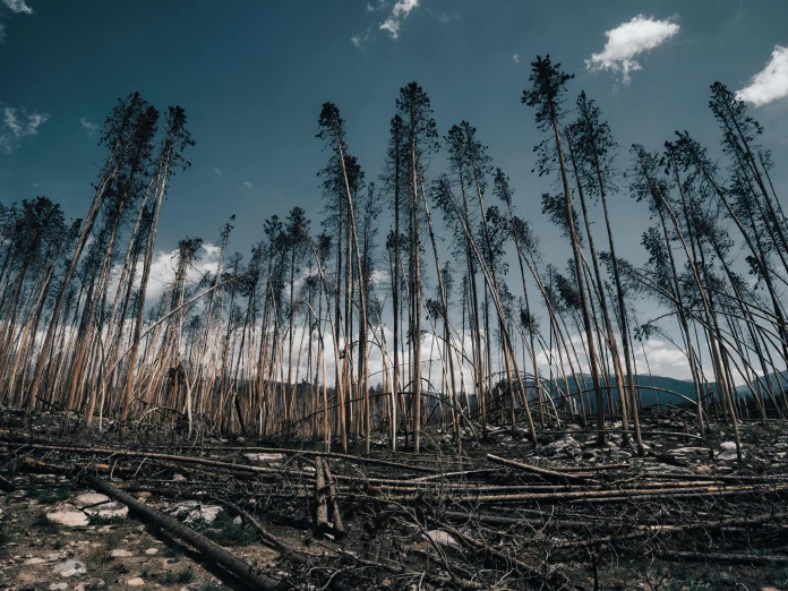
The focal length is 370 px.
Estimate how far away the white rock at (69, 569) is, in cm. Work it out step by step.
Endpoints: (52, 571), (86, 567)
Physical size ≈ 25.5 cm
Size in pixels = √((86 − 52)² + (571 − 567)²) = 34 px
Distance = focal length × physical size / size in pixels = 370 × 25.5 / 34 = 277.5 cm
